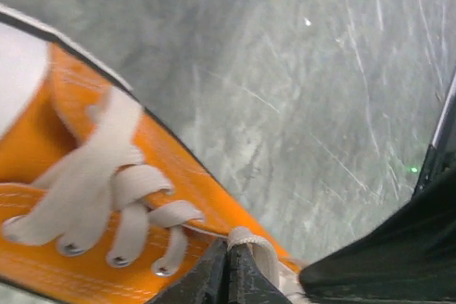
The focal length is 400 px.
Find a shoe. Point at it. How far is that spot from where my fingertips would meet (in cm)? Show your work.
Where the fingertips would meet: pixel (230, 246), depth ~ 14.9 cm
Shoe: pixel (30, 184), depth ~ 11.7 cm
Forward = object depth - fingertip depth = 11.7 - 14.9 = -3.2 cm
Right of the fingertips ~ -5.8 cm
Down from the fingertips ~ -2.2 cm
Distance = sqrt(forward**2 + right**2 + down**2) = sqrt((-3.2)**2 + (-5.8)**2 + (-2.2)**2) = 7.0 cm
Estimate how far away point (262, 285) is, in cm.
9.8
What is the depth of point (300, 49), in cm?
26.3
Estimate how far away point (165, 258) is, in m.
0.146
